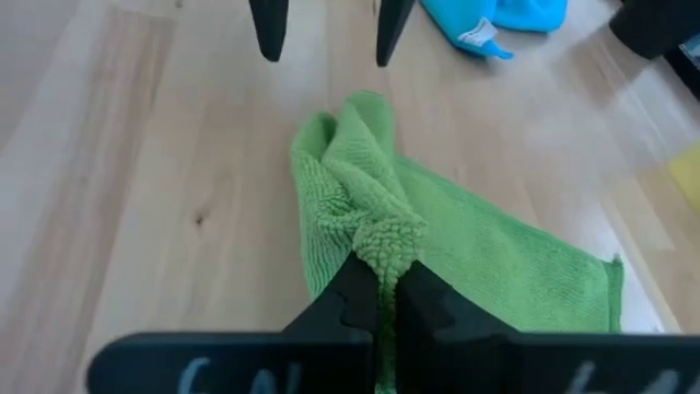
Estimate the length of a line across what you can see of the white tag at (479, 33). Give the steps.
Real size ≈ 2.3 cm
Opposite edges: (468, 43), (491, 24)
Size in the image = √((491 - 468)² + (43 - 24)²) = 30 px
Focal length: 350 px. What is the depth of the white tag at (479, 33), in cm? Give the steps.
Distance from the camera = focal length × real size / size in the image = 350 × 2.3 / 30 = 26.8 cm
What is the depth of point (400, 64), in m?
0.266
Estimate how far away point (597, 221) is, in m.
0.256
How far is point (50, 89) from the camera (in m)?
0.161
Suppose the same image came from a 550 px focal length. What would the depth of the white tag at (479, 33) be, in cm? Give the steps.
Distance from the camera = focal length × real size / size in the image = 550 × 2.3 / 30 = 42.2 cm
